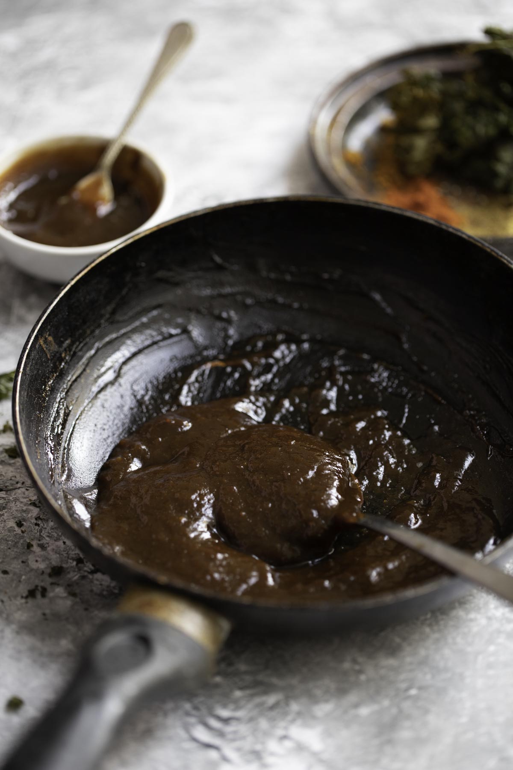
> Is the point at (477, 306) less than 27 cm from the camera?
no
> From this vantage point, how far off is the spoon in bowl at (102, 173)?
57.1 cm
> If you measured from the camera, would the point at (153, 307) or the point at (464, 514) be closer?
the point at (464, 514)
> 100 cm: is the spoon handle at (153, 80) farther than that from the camera?
no
> How far from the camera would you say the point at (92, 347) is?
50.0 cm
> What's the length of the vector from the spoon handle at (153, 80) to the spoon in bowl at (102, 173)?
6.3 cm
> Find the real distance, not the image one, between the point at (477, 306) and the point at (92, 347).
17.5 cm
